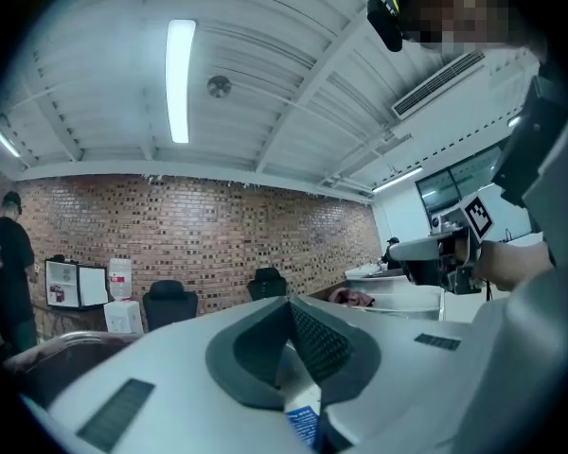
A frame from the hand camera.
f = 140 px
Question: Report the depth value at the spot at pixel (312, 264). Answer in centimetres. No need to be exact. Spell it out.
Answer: three hundred twenty-five centimetres

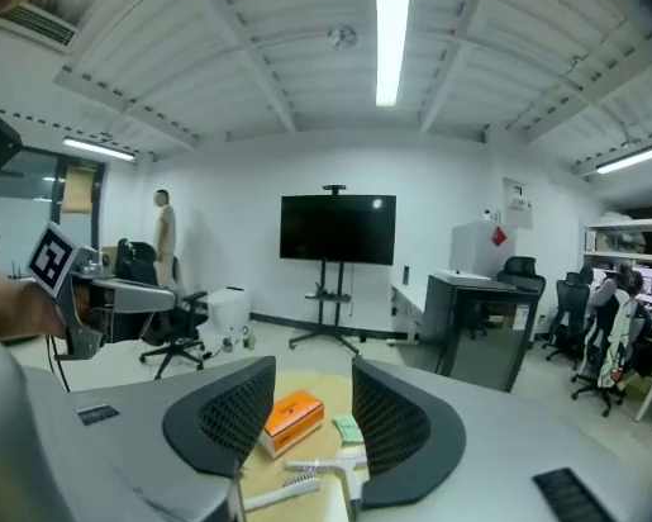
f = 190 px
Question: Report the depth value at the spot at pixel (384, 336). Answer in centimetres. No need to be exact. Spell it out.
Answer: three hundred fifty-eight centimetres

